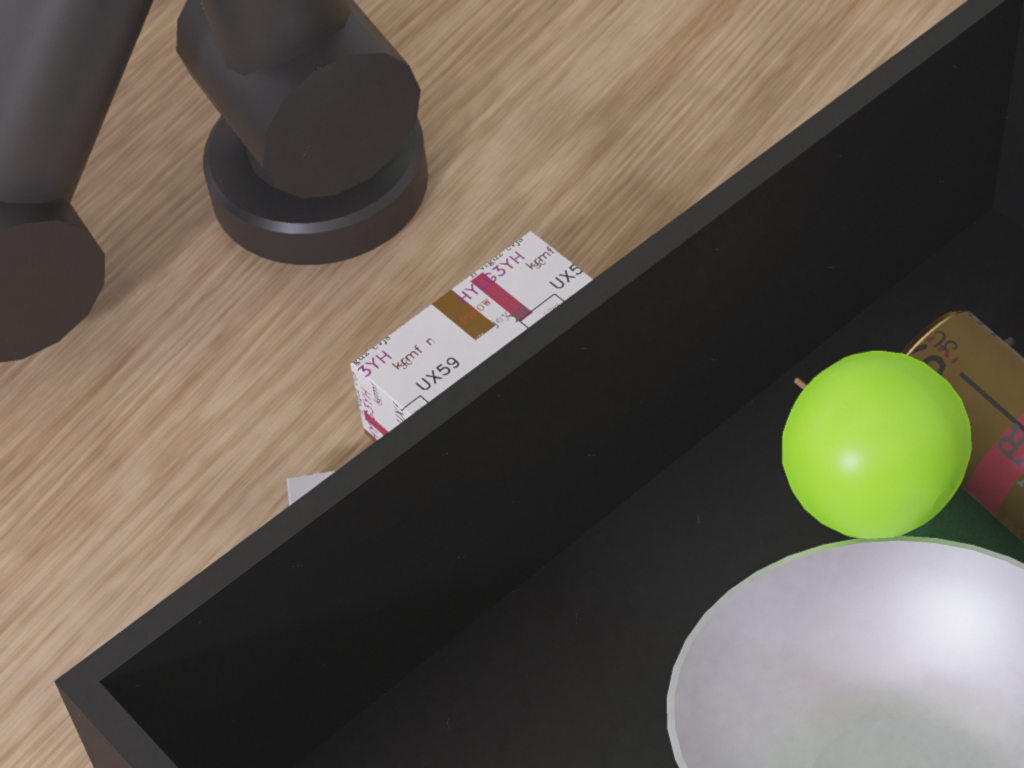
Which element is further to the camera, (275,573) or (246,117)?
(246,117)

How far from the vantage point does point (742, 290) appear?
1120 mm

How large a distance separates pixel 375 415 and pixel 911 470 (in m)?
0.327

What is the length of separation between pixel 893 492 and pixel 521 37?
0.522 m

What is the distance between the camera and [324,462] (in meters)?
1.199

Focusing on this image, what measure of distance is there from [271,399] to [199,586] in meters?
0.283

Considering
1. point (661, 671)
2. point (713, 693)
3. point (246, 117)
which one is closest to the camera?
point (713, 693)

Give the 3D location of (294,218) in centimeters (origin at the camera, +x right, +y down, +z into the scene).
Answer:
(-12.0, -9.2, 125.9)

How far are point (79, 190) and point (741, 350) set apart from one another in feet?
1.377

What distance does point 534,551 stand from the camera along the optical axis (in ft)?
3.709

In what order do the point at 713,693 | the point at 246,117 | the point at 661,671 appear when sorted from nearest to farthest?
the point at 713,693 < the point at 661,671 < the point at 246,117

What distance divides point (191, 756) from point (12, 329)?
28.7cm

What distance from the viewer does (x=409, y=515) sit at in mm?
1025

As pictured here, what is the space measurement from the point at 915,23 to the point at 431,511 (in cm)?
51.3

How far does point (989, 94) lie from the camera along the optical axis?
3.882 feet

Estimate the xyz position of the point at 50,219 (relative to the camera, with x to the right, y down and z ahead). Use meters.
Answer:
(-0.234, -0.083, 1.153)

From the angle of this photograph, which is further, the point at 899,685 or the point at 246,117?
the point at 246,117

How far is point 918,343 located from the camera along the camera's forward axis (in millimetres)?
1088

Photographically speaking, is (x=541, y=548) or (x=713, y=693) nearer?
(x=713, y=693)

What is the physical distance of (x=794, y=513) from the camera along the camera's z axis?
1.156 metres

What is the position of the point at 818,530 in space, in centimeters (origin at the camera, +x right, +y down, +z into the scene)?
(15.5, 7.4, 114.9)

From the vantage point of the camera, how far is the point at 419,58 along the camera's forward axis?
137.8cm

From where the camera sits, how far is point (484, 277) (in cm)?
118.7
